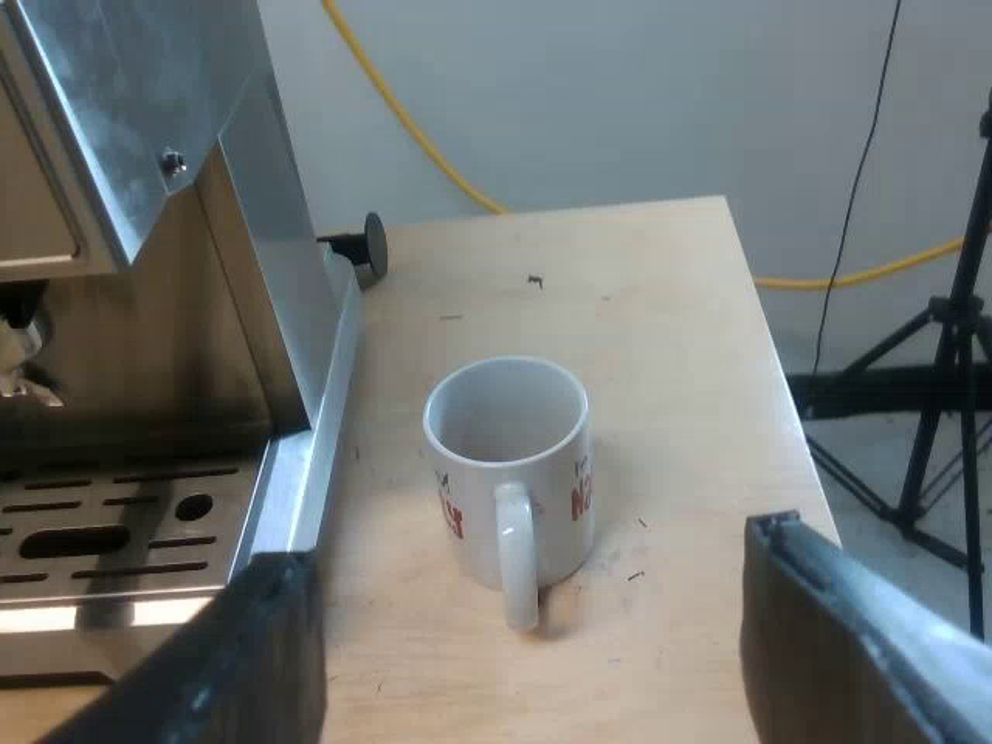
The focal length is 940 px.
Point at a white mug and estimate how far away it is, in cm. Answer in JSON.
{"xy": [510, 465], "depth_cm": 43.0}
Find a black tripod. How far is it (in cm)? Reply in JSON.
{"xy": [946, 389], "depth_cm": 127.3}
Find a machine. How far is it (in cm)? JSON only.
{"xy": [171, 234], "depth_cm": 45.2}
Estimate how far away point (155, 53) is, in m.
0.374
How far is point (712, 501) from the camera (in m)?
0.528
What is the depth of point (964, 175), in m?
1.314
